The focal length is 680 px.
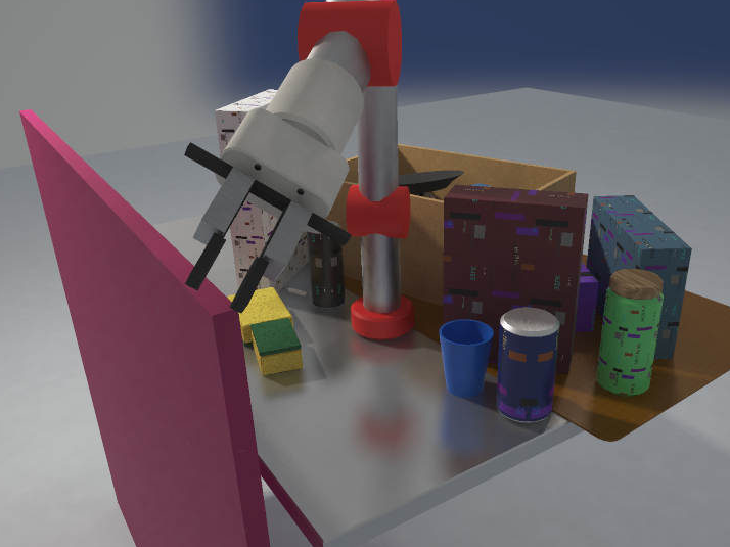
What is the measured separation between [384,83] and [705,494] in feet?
4.806

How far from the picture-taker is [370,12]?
1.873 ft

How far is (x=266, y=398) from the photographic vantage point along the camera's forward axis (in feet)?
2.840

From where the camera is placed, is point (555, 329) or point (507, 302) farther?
point (507, 302)

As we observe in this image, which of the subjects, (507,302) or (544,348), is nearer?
(544,348)

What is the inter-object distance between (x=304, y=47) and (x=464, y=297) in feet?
1.372

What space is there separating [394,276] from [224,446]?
0.460m

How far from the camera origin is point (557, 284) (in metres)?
0.835

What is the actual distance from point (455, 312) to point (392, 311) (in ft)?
0.388

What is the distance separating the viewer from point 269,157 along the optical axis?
479 mm

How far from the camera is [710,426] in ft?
6.050

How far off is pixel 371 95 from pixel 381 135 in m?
0.052

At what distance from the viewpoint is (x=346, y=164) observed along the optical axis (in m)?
0.512

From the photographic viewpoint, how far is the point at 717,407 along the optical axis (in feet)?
6.308

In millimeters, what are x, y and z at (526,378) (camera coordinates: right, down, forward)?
(181, 118, 761)

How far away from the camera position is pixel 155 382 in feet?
2.506

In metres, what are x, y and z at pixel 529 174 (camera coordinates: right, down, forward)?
(0.284, -0.172, 1.180)

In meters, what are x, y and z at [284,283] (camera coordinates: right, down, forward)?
(-0.137, 0.018, 1.174)

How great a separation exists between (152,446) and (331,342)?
279 millimetres

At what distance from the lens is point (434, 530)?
5.083ft
